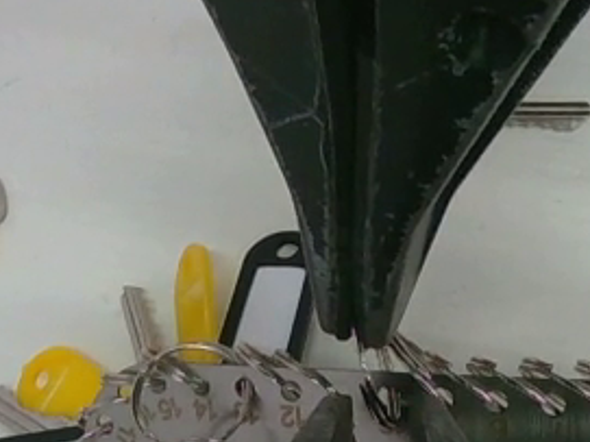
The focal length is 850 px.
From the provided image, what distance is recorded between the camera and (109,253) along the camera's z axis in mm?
246

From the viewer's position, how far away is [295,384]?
159 millimetres

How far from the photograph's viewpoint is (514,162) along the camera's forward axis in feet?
0.723

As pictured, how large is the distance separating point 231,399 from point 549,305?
8.3 centimetres

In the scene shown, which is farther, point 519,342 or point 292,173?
point 519,342

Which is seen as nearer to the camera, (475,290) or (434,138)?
(434,138)

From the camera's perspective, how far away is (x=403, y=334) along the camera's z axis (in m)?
0.207

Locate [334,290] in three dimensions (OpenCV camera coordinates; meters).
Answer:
(0.006, 0.011, 0.132)

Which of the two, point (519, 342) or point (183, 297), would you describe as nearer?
point (519, 342)

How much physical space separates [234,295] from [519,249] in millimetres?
74

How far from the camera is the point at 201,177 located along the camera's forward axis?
24.8 centimetres

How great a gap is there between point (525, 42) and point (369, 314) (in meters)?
0.065

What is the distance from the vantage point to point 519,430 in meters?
0.137

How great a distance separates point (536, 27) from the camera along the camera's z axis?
0.252ft

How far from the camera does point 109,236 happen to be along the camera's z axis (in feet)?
0.815

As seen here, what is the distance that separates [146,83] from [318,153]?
17.3 cm

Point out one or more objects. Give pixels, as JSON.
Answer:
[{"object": "keyring", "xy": [138, 412]}]

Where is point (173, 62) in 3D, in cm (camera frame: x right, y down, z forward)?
(-3.7, -4.8, 27.2)
